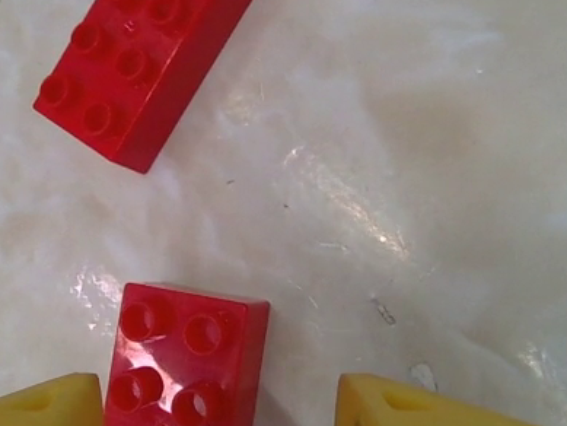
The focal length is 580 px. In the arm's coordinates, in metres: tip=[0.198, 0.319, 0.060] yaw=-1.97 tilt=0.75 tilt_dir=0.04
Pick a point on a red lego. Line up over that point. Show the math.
Red lego: at (180, 413)
Where the gripper would land: (294, 371)
Error right in the picture ~ -0.020 m
Error up in the picture ~ -0.007 m
Picture right, in the arm's axes = (cos(yaw), sin(yaw)) = (cos(-1.97), sin(-1.97)) = (-0.389, -0.921)
Picture up, in the arm's axes = (-sin(yaw), cos(yaw)) = (0.921, -0.389)
Move = error right * picture right + error up * picture up = -0.020 * (-0.389, -0.921) + (-0.007) * (0.921, -0.389) = (0.001, 0.021) m
Goal = tip + move = (0.198, 0.319) + (0.001, 0.021) = (0.199, 0.340) m
Length of the move = sqrt(0.001**2 + 0.021**2) = 0.021 m
Lined up before the move (within 0.02 m)? 0.021 >= 0.02, so no
